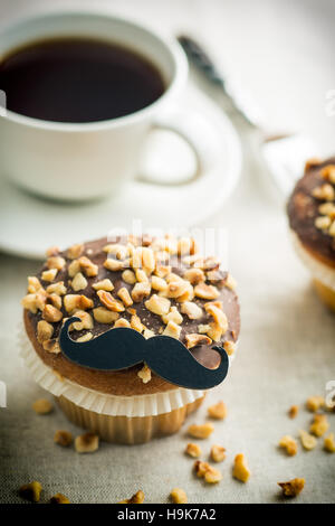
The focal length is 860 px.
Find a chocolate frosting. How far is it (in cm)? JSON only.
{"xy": [139, 307], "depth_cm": 28.3}
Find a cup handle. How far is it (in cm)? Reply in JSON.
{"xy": [193, 139], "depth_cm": 34.0}
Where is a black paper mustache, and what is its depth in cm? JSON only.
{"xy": [142, 350], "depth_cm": 26.8}
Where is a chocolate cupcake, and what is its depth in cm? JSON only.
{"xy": [141, 308], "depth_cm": 28.2}
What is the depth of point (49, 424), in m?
0.304
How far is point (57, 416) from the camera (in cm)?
30.7
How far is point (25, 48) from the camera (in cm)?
34.8
